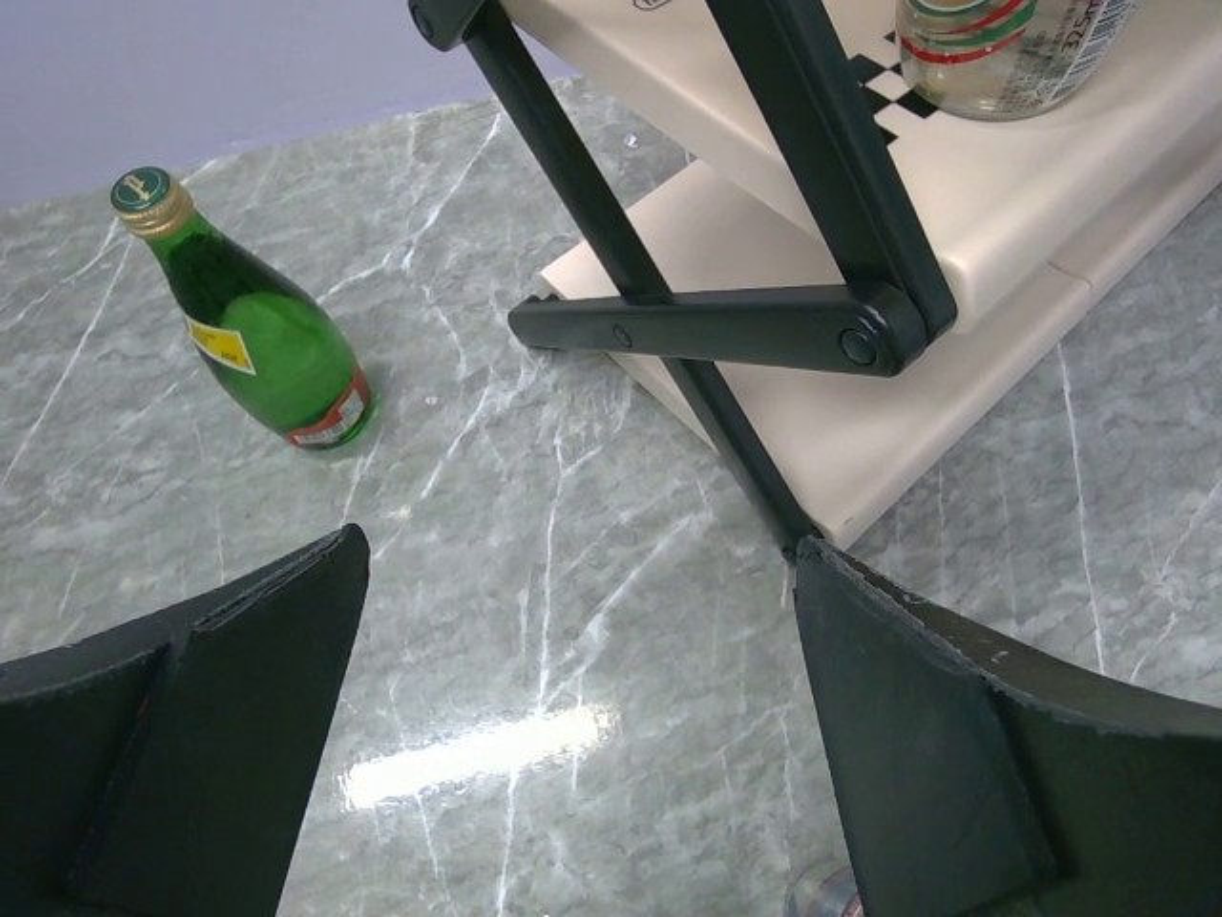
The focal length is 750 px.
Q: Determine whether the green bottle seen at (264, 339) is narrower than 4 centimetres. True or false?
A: false
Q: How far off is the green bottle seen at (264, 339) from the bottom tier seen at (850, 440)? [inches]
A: It comes to 12.2 inches.
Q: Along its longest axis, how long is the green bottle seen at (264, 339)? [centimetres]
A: It's about 17.9 centimetres long.
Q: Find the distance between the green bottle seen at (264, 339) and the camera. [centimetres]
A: I'd say 37.0 centimetres.
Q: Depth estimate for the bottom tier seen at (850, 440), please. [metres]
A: Estimated at 0.406 metres.
